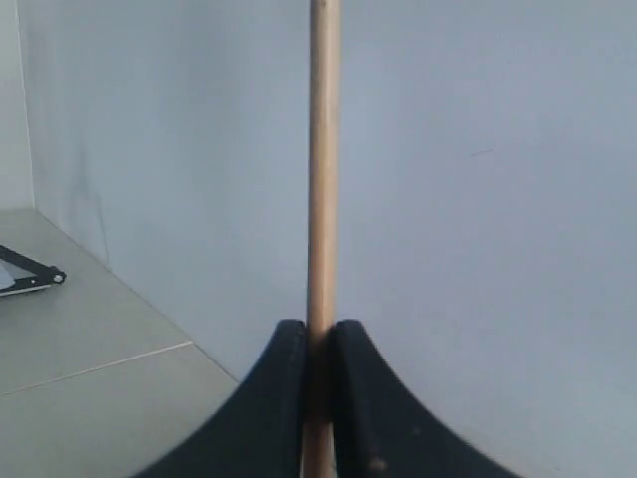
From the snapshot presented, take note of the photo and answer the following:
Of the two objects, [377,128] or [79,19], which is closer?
[377,128]

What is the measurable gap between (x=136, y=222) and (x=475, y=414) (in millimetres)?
709

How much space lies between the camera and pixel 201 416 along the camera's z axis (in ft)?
2.05

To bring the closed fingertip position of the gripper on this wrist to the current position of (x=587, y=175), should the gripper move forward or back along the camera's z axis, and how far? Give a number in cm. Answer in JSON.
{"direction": "forward", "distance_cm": 19.7}

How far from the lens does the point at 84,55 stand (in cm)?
100.4

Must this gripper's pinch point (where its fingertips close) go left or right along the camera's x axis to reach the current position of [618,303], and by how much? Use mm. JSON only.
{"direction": "right", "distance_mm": 186}

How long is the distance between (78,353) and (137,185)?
29.8cm

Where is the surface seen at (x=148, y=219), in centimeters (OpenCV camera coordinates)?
(-29.7, 0.0, 87.3)

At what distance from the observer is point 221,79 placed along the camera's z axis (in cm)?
63.7

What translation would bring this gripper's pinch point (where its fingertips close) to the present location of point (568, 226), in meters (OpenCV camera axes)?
(0.166, -0.029, 0.208)

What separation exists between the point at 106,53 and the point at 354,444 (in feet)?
3.27

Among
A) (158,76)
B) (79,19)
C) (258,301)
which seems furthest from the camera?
(79,19)

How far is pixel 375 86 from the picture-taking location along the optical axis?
447 millimetres

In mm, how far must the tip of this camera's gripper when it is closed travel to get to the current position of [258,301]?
524

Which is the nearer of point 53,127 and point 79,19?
point 79,19

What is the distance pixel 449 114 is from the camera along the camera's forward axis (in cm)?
39.2

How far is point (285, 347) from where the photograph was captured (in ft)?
0.33

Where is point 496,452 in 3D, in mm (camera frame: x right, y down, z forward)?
(139, 180, 383)

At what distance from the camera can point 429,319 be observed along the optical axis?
424 millimetres

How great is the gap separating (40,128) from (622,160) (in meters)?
1.41

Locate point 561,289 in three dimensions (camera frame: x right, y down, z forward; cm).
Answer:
(16.6, 4.7, 33.5)

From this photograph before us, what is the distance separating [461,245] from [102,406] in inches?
20.21

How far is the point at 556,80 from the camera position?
326 millimetres

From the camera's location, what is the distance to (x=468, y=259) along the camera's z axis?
0.39 metres

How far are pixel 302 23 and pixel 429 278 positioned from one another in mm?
289

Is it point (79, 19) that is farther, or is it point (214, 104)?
point (79, 19)

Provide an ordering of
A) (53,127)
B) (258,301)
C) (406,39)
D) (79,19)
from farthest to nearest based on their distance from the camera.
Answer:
(53,127)
(79,19)
(258,301)
(406,39)
